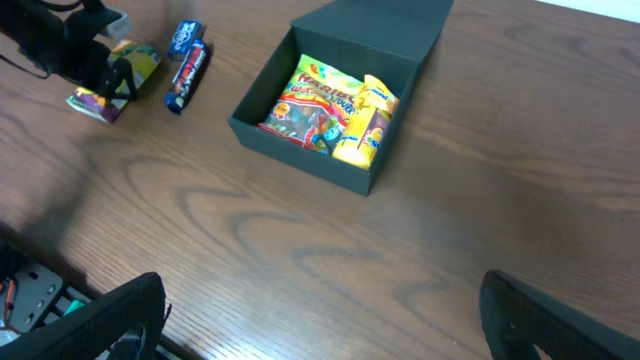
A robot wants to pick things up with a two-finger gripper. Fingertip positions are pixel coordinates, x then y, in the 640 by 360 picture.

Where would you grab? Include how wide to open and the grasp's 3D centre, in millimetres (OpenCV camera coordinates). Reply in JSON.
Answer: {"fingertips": [[164, 62], [211, 63]], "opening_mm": 88, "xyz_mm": [-224, -200, 562]}

